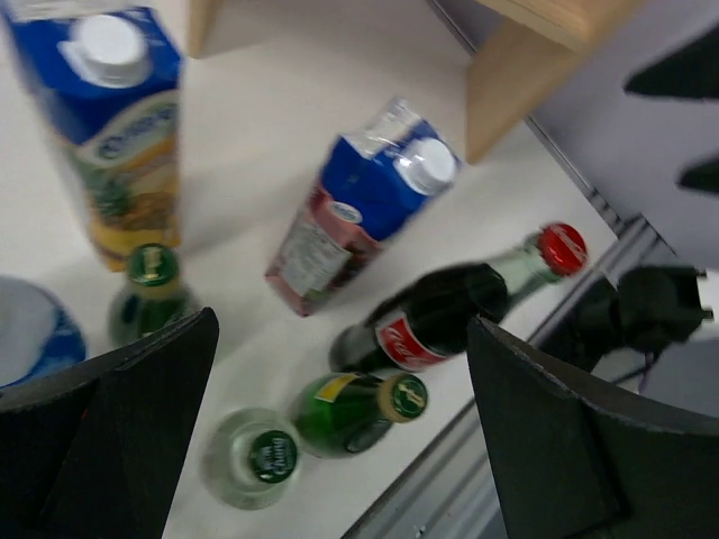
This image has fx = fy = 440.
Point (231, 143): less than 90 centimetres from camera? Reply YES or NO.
YES
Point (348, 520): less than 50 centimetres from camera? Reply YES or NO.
YES
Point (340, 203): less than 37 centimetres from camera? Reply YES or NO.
YES
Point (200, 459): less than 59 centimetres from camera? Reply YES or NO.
YES
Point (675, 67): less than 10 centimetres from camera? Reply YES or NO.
NO
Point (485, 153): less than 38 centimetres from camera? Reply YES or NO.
NO
